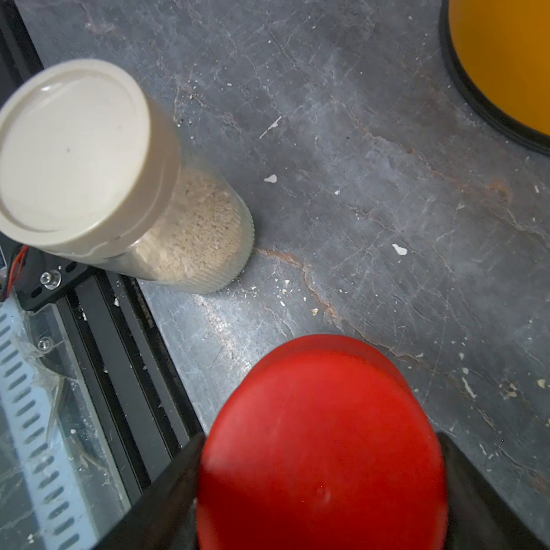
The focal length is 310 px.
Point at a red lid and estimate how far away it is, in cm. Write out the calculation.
Location: (325, 472)
Opposite edges: (206, 442), (438, 442)
Span in pixels = 438 - 206 = 232 px
True span ≈ 6.1 cm
Distance = focal length · true span / span in pixels = 310 · 6.1 / 232 = 8.2 cm
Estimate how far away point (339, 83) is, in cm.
26.0
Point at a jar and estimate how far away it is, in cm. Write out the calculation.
Location: (96, 189)
Opposite edges: (95, 265), (149, 97)
Span in pixels = √((149 - 95)² + (265 - 97)²) = 176 px
True span ≈ 7.1 cm
Distance = focal length · true span / span in pixels = 310 · 7.1 / 176 = 12.5 cm
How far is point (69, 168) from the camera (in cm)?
12.6
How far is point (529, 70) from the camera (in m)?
0.187
